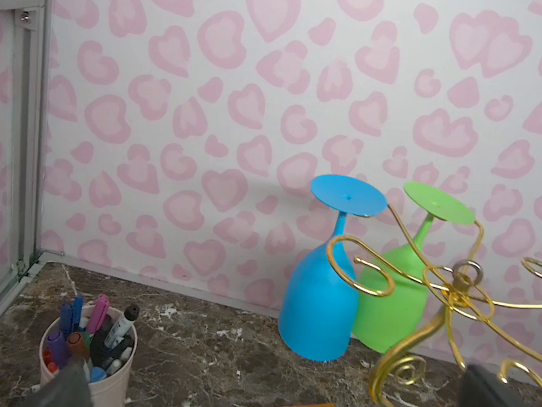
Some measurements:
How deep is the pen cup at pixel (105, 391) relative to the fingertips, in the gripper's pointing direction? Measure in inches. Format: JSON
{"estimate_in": 7.2}
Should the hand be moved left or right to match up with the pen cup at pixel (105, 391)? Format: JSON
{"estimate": "left"}
